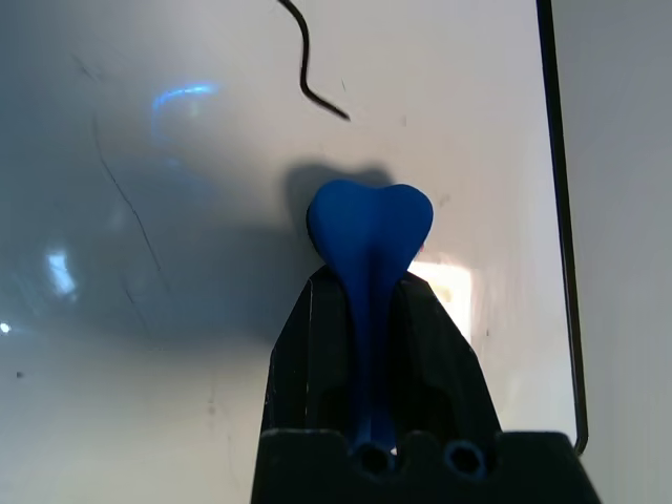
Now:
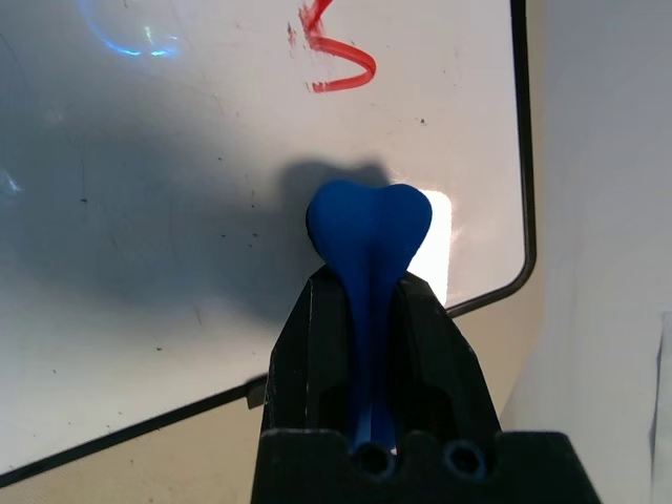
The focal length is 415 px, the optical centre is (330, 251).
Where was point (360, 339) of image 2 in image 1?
on the gripper
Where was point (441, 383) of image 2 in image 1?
on the gripper
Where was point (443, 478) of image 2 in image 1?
on the gripper
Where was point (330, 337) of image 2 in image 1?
on the gripper
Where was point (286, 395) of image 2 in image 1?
on the gripper
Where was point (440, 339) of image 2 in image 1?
on the gripper
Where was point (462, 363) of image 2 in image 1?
on the gripper
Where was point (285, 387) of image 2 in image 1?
on the gripper
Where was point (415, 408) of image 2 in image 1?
on the gripper
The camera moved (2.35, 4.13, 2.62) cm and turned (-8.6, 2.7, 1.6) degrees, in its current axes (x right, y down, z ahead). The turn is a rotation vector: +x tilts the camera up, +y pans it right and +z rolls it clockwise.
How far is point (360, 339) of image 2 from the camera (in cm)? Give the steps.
Same point in image 1: it moves with the camera, so can't triangulate
Estimated depth ≈ 10.5 cm
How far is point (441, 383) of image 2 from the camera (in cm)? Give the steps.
Same point in image 1: it moves with the camera, so can't triangulate
Estimated depth ≈ 7.9 cm
